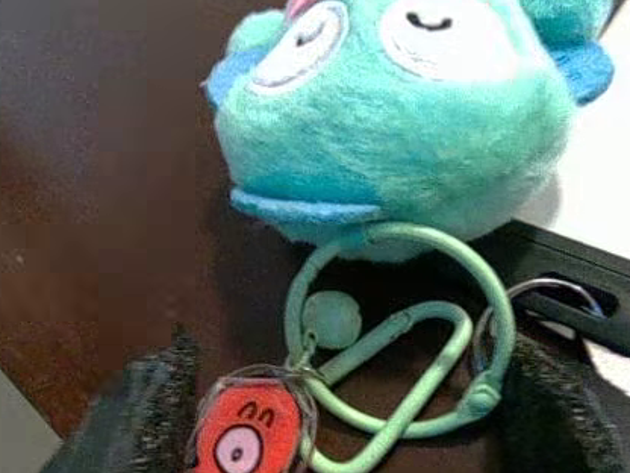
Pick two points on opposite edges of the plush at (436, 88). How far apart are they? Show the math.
Physical size ~ 7.1 cm
Edges: (206, 88), (605, 88)
Size in the image = 605 - 206 = 399 px
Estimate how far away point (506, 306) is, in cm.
9.6
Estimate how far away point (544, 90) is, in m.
0.092
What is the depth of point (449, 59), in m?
0.095
